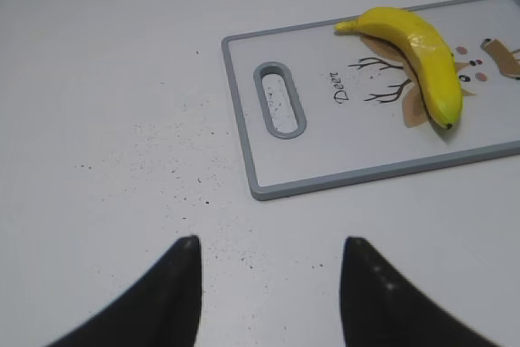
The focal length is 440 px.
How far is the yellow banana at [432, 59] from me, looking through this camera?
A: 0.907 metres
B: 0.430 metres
B
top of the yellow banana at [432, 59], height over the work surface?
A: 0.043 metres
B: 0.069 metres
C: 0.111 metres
A
